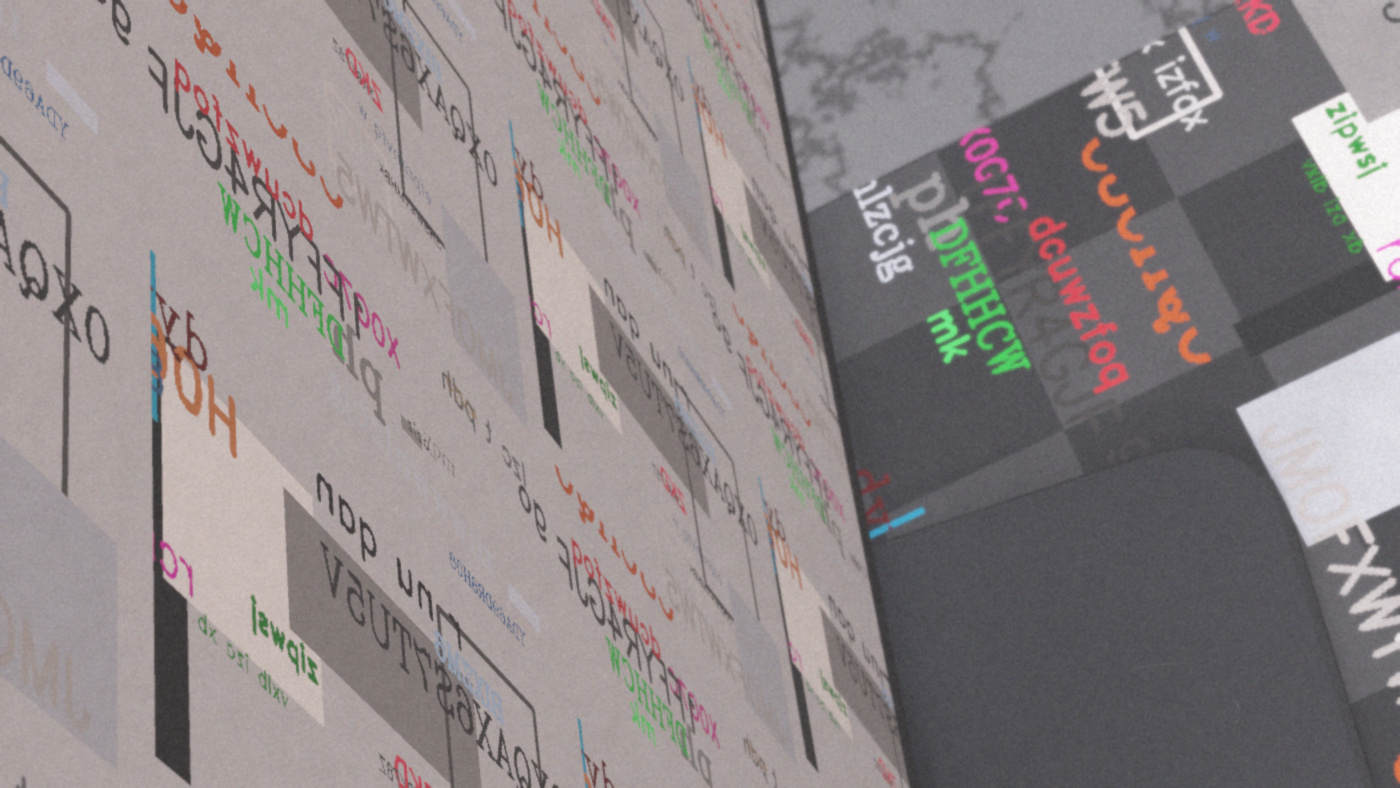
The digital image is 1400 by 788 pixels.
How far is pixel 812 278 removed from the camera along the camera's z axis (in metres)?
0.64

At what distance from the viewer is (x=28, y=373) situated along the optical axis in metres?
0.25

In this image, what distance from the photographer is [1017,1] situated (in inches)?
79.71

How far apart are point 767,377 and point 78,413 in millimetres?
301

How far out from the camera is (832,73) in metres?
2.06

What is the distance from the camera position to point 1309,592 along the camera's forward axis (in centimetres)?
63.0

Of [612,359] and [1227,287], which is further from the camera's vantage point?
[1227,287]

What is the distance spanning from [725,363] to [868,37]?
1563 mm

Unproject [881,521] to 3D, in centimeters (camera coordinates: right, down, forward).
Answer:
(4.4, 3.1, 69.4)

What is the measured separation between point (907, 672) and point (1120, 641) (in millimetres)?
50

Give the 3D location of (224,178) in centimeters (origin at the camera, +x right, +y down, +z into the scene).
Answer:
(-5.3, -2.4, 31.5)

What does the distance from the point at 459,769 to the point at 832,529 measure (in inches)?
9.73

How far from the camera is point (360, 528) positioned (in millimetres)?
319

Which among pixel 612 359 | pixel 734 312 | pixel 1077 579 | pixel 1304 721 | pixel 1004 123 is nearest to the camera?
pixel 612 359

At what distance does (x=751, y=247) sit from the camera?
0.58m

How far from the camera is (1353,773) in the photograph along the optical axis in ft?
1.97

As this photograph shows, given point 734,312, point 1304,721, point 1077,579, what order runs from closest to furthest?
point 734,312 < point 1304,721 < point 1077,579

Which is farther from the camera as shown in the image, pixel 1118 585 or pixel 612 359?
pixel 1118 585

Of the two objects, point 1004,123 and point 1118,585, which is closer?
point 1118,585

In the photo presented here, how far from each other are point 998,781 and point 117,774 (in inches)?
16.06

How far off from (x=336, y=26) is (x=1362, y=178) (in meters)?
0.39

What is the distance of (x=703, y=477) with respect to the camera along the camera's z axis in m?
0.48

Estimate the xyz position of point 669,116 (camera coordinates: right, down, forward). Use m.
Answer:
(-0.006, -0.053, 0.547)
